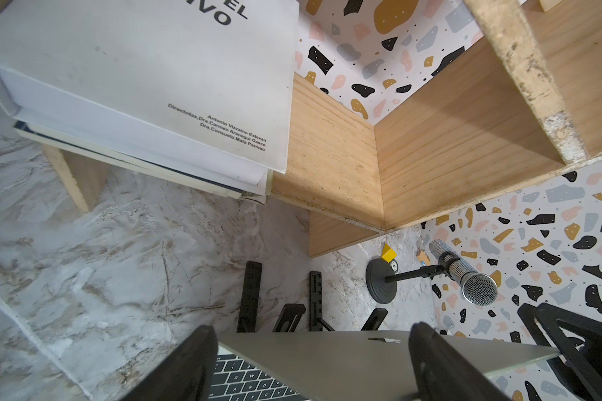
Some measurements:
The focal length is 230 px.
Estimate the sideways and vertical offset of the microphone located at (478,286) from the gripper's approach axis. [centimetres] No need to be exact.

right: 26 centimetres and down: 18 centimetres

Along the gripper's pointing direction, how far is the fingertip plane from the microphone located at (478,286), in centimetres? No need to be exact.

21 centimetres

